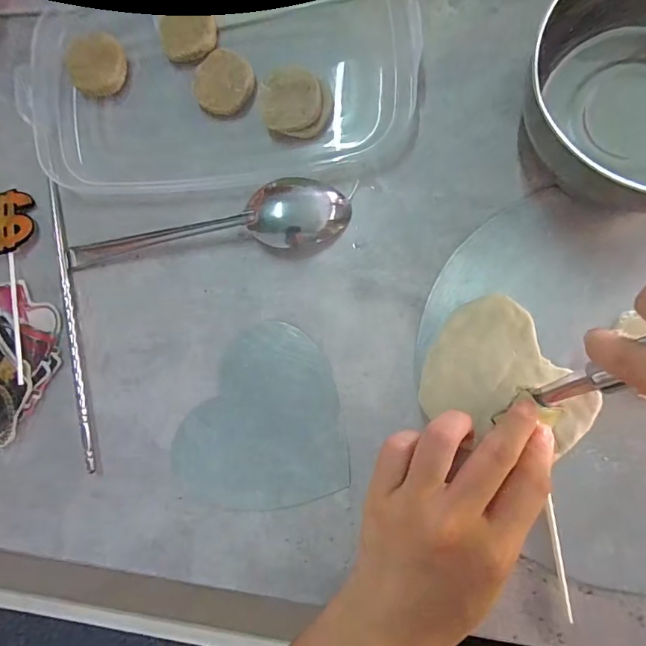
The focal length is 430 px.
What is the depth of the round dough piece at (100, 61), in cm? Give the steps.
Opposite edges: (96, 32), (96, 99)
Physical size: about 4.3 cm
Apparent size = 99 - 32 = 67 px
Depth = focal length * physical size / apparent size = 430 * 4.3 / 67 = 27.6 cm
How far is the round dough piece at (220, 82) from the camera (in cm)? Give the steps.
Opposite edges: (224, 48), (224, 117)
Physical size: about 4.2 cm
Apparent size = 117 - 48 = 69 px
Depth = focal length * physical size / apparent size = 430 * 4.2 / 69 = 26.2 cm
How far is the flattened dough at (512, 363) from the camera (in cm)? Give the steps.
Opposite edges: (433, 342), (600, 412)
Physical size: about 9.6 cm
Apparent size = sqrt((600 - 433)^2 + (412 - 342)^2) = 181 px
Depth = focal length * physical size / apparent size = 430 * 9.6 / 181 = 22.8 cm
